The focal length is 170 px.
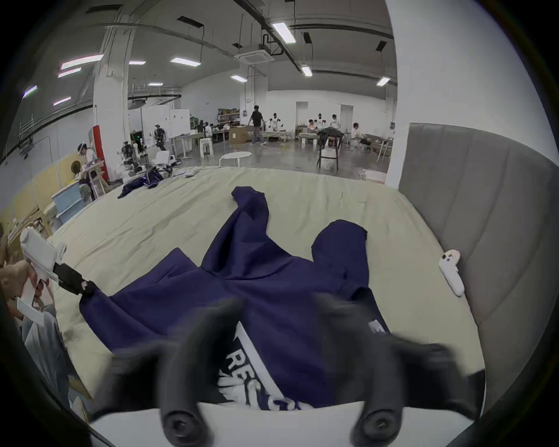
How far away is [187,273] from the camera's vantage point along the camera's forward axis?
27.1cm

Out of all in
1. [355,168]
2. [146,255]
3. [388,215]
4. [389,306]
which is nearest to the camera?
[389,306]

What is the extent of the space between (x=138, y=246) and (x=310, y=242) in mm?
477

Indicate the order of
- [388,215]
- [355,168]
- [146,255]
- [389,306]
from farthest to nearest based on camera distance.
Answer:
1. [355,168]
2. [388,215]
3. [146,255]
4. [389,306]

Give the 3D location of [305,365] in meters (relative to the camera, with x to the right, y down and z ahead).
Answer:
(0.025, 0.137, 0.120)

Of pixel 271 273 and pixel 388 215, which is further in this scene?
pixel 388 215

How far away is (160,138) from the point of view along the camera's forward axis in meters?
3.060

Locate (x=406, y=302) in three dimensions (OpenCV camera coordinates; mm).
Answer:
(251, 154, 239)

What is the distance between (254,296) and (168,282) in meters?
0.167

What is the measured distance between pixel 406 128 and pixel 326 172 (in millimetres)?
2137

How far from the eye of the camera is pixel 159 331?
0.185 metres

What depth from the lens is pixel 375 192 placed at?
713 mm

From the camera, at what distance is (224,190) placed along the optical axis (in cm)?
68.4

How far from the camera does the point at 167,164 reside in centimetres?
91.1

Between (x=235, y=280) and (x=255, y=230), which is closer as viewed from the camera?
(x=235, y=280)

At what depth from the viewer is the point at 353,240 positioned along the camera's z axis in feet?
1.201

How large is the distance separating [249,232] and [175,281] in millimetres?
185

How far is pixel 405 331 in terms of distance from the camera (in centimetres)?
19.2

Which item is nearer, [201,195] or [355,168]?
[201,195]

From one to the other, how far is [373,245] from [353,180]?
581mm

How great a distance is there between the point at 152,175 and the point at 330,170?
279.1 centimetres

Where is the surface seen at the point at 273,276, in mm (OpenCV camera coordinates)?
(-11, 95, 288)

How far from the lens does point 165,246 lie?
0.366m
